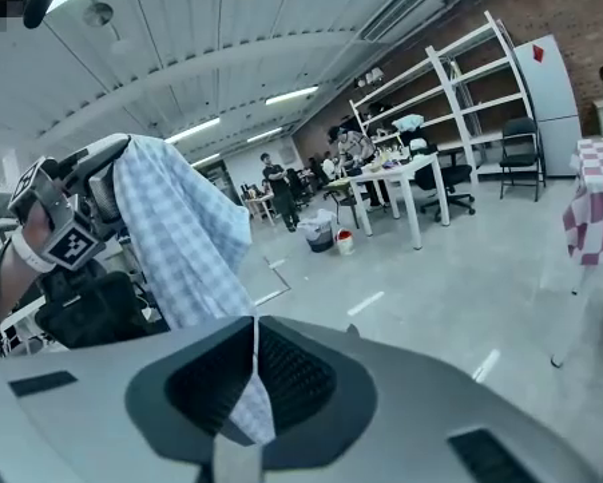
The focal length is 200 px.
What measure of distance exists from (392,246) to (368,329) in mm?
1105

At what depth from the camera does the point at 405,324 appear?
125.7 cm

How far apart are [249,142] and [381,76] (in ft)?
10.906

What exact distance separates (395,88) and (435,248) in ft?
10.817

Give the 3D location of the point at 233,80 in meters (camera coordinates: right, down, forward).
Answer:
(-1.040, -2.712, 2.650)

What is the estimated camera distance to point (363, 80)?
333.6 cm

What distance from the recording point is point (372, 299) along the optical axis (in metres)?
1.594

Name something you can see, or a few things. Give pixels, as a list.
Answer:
- shirt (174,240)

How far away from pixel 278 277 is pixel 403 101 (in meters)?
3.994

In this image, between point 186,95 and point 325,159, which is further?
point 325,159

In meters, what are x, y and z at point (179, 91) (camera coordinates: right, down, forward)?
(-1.760, -2.283, 2.198)

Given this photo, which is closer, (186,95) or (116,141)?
(116,141)

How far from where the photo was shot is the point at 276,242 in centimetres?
372.5

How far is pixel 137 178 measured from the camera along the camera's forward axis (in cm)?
19.3

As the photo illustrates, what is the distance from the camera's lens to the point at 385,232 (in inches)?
98.68

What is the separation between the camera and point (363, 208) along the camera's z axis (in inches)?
97.29

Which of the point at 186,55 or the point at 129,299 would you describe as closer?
the point at 129,299

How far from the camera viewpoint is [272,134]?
4.805 m
